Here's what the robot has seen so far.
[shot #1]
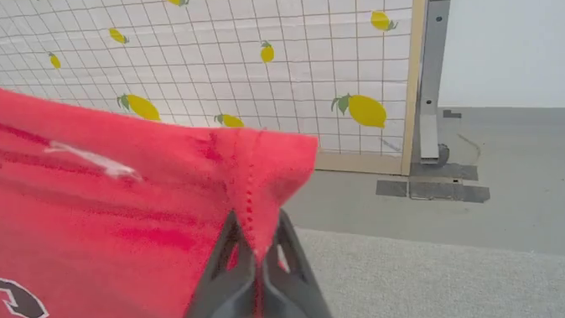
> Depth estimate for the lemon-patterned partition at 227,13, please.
Approximately 85.9 cm
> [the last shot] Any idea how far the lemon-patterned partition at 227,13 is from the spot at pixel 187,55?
Approximately 15.5 cm
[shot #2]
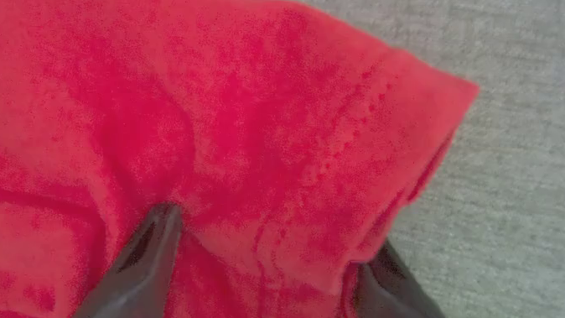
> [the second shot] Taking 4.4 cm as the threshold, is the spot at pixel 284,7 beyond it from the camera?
Yes
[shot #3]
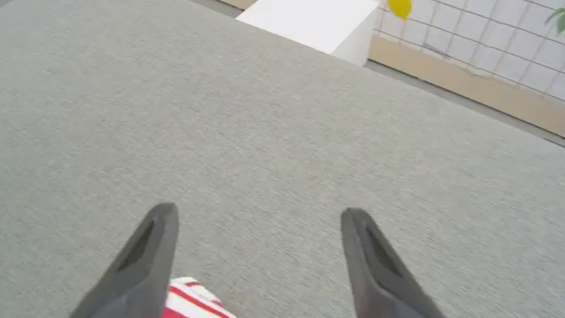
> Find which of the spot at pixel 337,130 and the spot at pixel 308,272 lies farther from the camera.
The spot at pixel 337,130
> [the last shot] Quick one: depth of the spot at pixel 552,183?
Approximately 33.9 cm
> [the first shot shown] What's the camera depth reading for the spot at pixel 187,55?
Approximately 95.4 cm
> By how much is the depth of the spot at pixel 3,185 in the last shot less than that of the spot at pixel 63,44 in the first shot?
69.9 cm
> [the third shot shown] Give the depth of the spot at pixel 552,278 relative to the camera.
Approximately 27.9 cm
